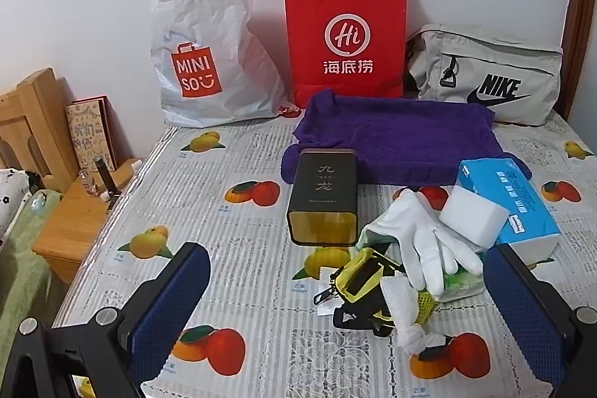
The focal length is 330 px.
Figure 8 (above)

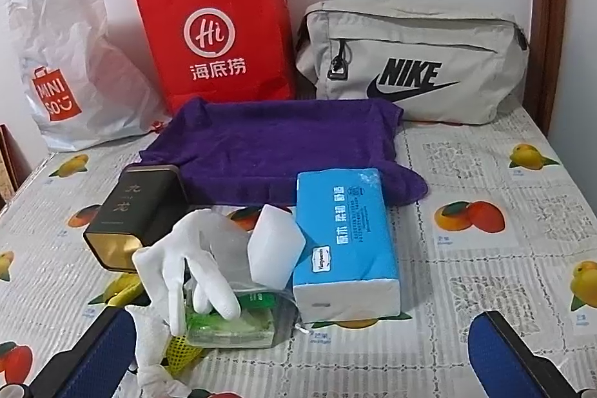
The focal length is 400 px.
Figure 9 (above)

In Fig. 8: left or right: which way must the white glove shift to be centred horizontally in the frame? Left
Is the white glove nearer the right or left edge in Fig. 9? Left
